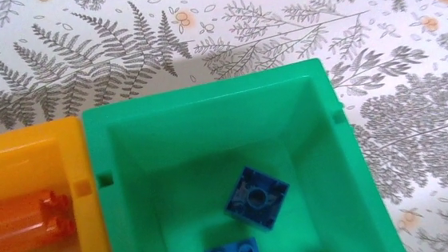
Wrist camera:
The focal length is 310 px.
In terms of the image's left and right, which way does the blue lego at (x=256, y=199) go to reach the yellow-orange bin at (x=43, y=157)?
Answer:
Left.
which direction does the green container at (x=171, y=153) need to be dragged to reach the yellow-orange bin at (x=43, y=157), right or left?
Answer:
Left.
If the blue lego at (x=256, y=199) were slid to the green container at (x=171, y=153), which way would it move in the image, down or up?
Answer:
Up.
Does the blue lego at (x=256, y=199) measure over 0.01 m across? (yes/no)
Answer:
Yes.
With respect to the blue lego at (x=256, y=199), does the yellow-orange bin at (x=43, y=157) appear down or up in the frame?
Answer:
Up.
